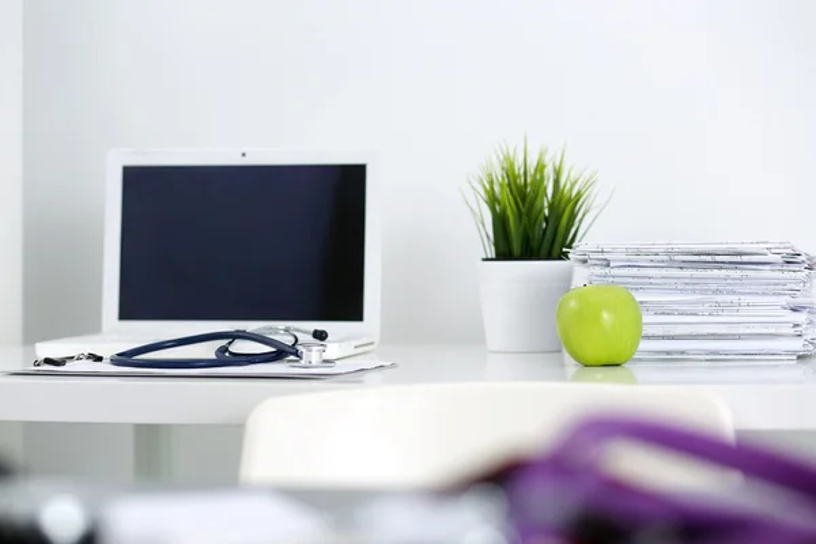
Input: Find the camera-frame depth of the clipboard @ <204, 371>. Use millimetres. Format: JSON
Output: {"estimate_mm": 1571}
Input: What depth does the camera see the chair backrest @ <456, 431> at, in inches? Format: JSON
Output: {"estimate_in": 48.7}
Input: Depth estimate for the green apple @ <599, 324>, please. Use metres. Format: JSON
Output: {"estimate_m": 1.646}
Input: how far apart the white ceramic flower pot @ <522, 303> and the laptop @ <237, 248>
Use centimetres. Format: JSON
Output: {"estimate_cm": 33.3}
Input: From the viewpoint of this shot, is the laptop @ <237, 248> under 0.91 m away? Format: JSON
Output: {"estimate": false}
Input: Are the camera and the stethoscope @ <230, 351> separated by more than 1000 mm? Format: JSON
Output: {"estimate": true}
